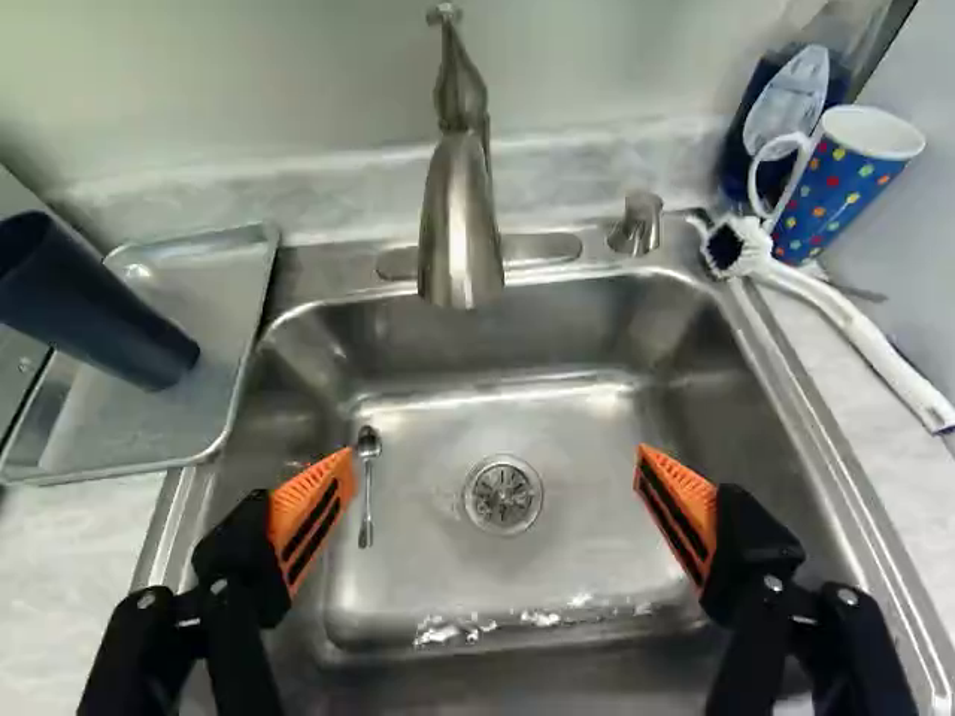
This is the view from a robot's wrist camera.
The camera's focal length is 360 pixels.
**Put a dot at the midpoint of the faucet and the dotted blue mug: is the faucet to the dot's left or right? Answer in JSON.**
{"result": "left"}

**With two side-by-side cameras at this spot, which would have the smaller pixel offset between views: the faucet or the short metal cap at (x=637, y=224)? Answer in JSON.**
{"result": "the short metal cap"}

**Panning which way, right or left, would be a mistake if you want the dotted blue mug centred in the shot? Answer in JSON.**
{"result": "left"}

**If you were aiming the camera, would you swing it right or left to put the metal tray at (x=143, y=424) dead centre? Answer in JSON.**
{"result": "left"}

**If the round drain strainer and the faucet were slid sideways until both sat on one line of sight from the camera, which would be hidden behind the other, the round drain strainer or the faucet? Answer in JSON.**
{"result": "the round drain strainer"}

